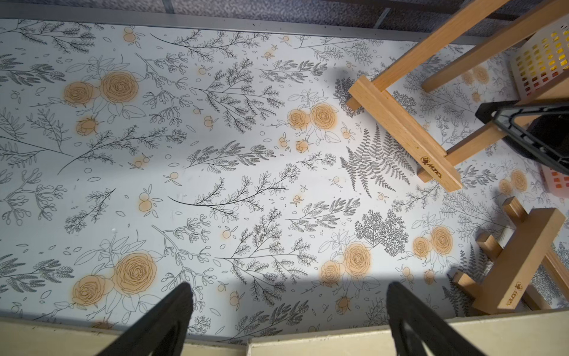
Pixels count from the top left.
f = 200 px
how much deeper in the frame is the point at (450, 285) than the point at (63, 189)
(Unit: inches) Return JSON.
=> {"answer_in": 3}
How far apart, point to point, are the worktop at (215, 184) and the point at (64, 64) in inches? Return JSON.
=> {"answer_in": 8}
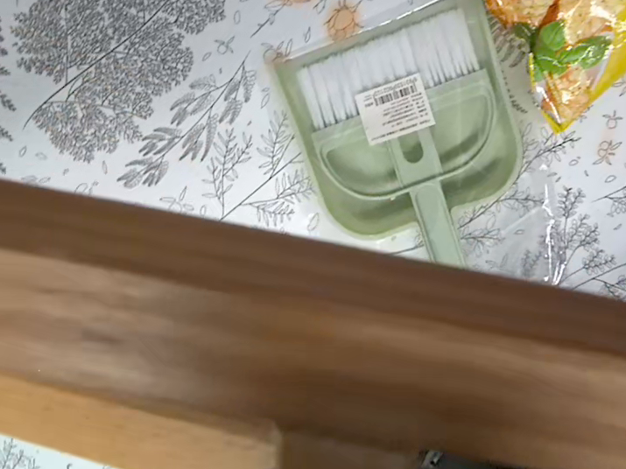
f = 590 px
How far apart, point to point, are the point at (586, 209) and the point at (304, 31) in inches? Return JSON.
=> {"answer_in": 8}
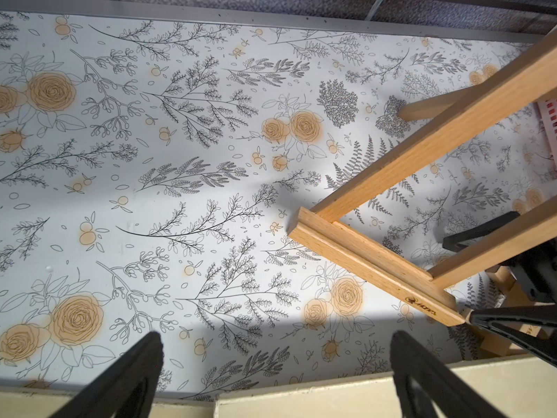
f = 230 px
How far apart, point to point, are the point at (38, 232) and the easel at (388, 260) in inches? Return JSON.
=> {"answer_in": 13}
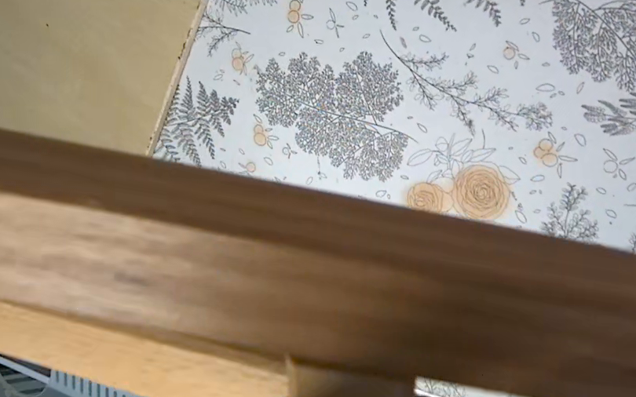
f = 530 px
How far apart, point to point, are the point at (148, 147) and the point at (601, 219) in inches? Return JSON.
=> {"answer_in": 14}
